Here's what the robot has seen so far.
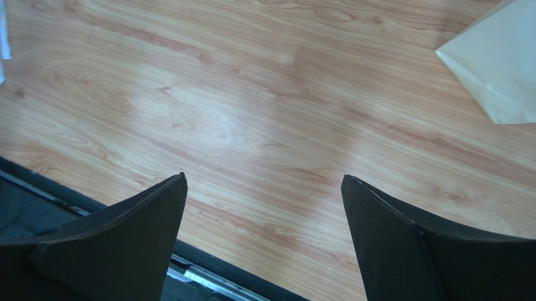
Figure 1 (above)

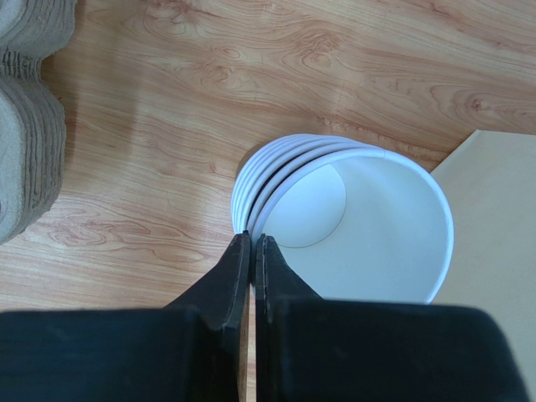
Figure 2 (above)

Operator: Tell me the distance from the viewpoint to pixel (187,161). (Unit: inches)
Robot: About 11.7 inches.
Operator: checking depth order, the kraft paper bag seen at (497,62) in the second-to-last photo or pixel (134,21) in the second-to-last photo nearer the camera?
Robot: The kraft paper bag seen at (497,62) in the second-to-last photo.
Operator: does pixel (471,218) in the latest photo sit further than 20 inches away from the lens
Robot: No.
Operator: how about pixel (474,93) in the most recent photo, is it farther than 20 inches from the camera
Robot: No.
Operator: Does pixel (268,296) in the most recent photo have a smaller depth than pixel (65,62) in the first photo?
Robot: Yes.
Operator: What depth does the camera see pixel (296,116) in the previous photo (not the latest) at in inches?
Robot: About 13.8 inches.
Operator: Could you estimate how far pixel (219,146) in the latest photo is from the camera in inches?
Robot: About 11.7 inches.
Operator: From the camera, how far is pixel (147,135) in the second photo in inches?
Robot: About 11.2 inches.
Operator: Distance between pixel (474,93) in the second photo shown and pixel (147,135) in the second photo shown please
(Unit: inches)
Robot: About 11.4 inches.
